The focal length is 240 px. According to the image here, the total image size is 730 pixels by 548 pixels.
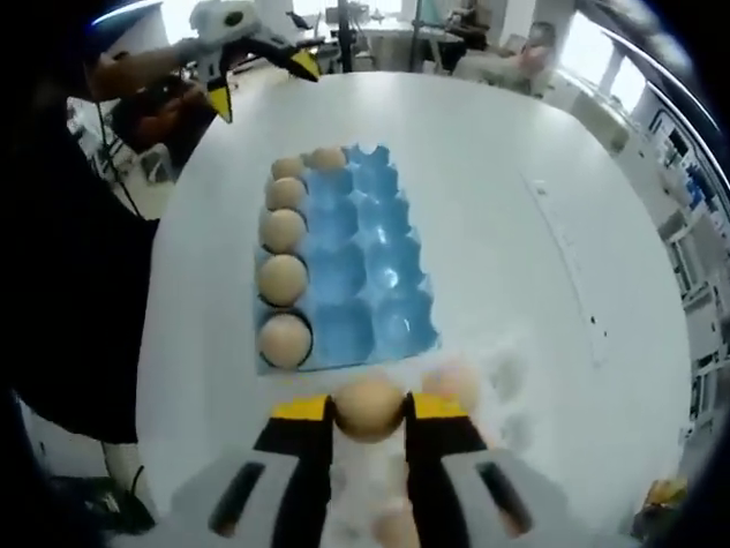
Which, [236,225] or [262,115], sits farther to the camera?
[262,115]

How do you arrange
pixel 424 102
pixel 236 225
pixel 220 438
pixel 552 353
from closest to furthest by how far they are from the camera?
pixel 220 438 < pixel 552 353 < pixel 236 225 < pixel 424 102

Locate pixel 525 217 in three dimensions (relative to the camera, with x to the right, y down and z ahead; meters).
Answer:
(0.179, -0.065, 0.225)

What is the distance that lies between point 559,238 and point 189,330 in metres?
0.408

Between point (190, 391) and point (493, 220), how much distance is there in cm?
33.9

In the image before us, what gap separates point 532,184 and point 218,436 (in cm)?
44.3

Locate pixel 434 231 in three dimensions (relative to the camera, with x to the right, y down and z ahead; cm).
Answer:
(6.4, -4.0, 21.6)

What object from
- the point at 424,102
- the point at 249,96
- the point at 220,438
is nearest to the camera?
the point at 220,438

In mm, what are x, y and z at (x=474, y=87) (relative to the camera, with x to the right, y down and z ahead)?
(234, -408, 370)

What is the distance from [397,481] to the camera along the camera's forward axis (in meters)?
0.116

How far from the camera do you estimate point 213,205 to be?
0.795 feet

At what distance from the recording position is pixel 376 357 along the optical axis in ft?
0.496

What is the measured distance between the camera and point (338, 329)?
0.520 feet

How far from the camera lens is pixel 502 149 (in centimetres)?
27.3

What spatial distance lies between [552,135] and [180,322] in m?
0.648

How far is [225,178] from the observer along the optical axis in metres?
0.261

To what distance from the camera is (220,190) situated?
25.2 centimetres

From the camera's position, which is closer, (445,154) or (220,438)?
(220,438)

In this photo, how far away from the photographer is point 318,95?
341mm

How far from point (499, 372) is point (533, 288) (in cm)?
8.8

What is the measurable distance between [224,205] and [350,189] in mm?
154

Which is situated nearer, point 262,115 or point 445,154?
point 445,154

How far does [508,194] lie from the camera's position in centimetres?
23.7
